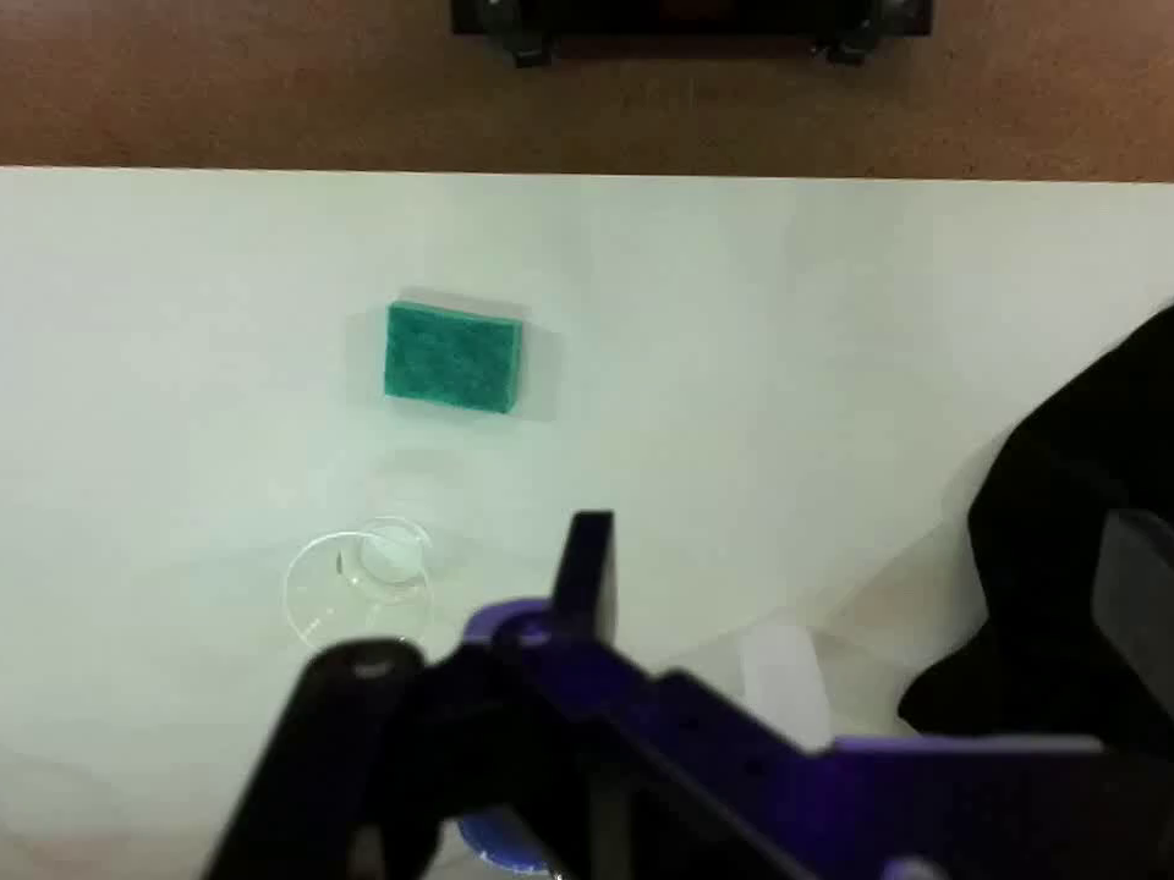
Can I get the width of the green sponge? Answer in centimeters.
8.6 cm
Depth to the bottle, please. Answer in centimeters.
58.0 cm
